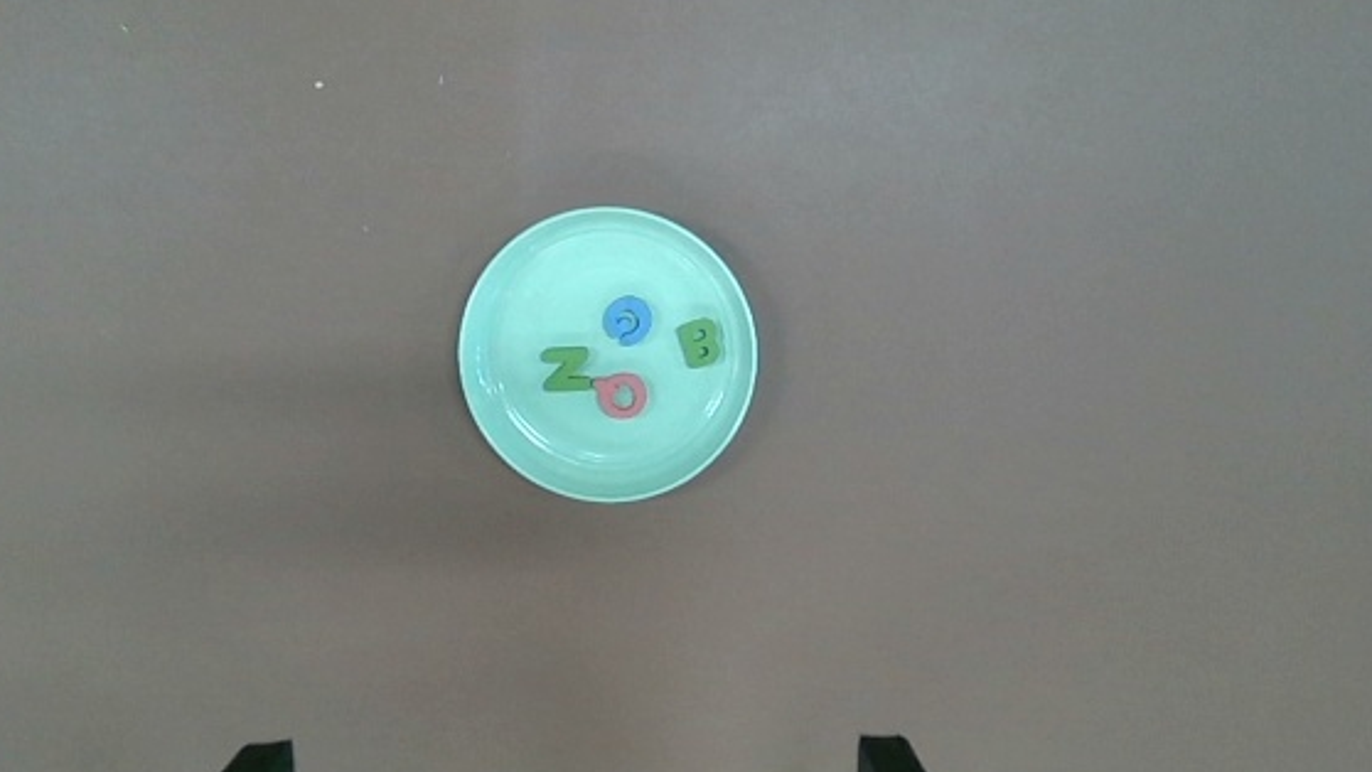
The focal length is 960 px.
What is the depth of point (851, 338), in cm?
64.9
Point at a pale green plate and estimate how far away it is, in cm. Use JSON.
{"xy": [611, 357], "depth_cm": 65.2}
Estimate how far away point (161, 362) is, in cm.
67.1
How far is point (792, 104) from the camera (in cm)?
61.9
